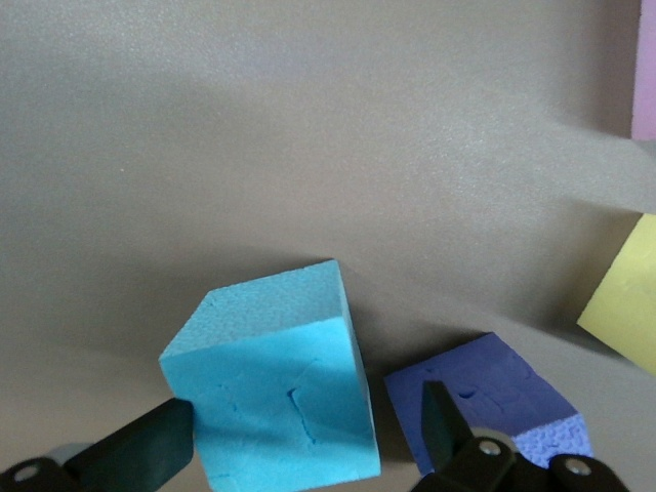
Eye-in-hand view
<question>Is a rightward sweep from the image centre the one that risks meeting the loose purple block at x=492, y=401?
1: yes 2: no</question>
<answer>1: yes</answer>
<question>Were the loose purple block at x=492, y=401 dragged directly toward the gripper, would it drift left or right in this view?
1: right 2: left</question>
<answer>2: left</answer>
